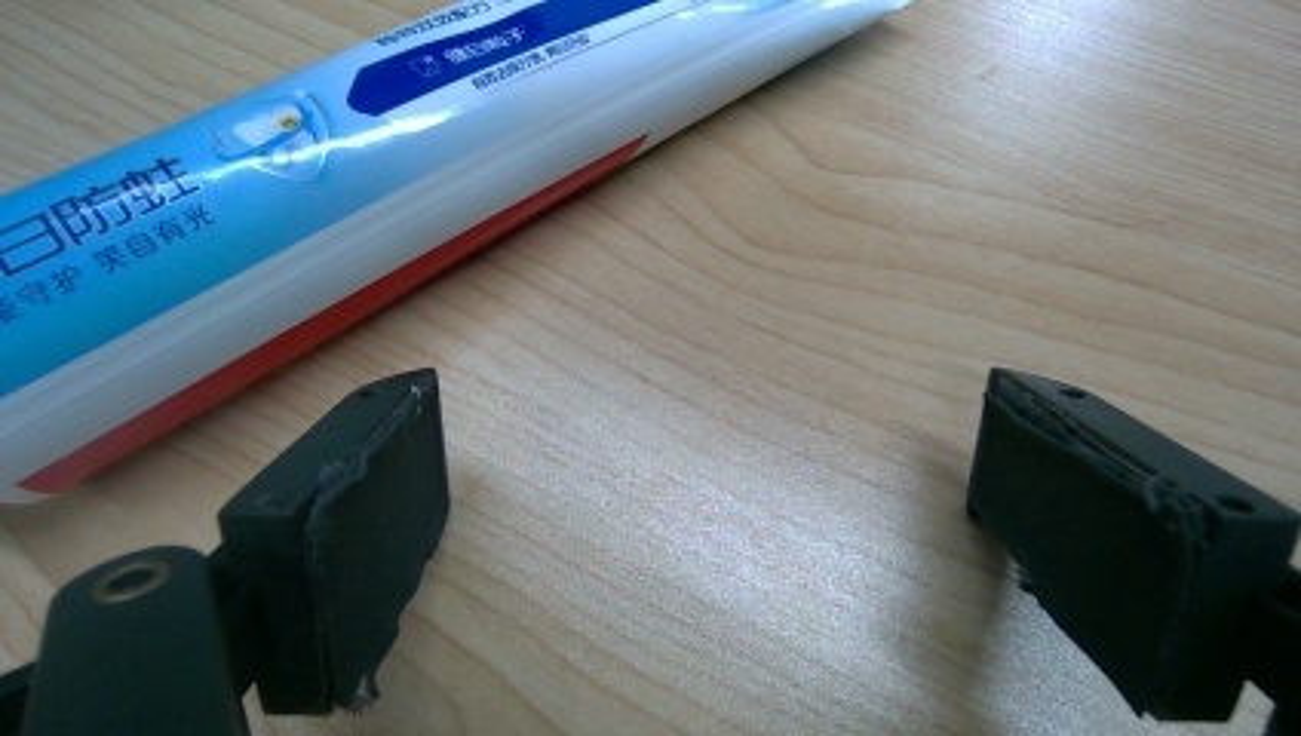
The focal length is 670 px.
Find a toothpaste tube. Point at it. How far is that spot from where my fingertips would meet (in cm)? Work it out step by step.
Where the fingertips would meet: at (702, 406), depth ≈ 11.2 cm
Toothpaste tube: at (204, 249), depth ≈ 9.1 cm
Forward = object depth - fingertip depth = 9.1 - 11.2 = -2.1 cm
Right of the fingertips ≈ -7.0 cm
Down from the fingertips ≈ -2.3 cm
Straight-line distance = sqrt(forward^2 + right^2 + down^2) = sqrt((-2.1)^2 + (-7.0)^2 + (-2.3)^2) = 7.7 cm
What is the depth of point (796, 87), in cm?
14.9
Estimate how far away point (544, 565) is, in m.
0.10
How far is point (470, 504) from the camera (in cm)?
10.4
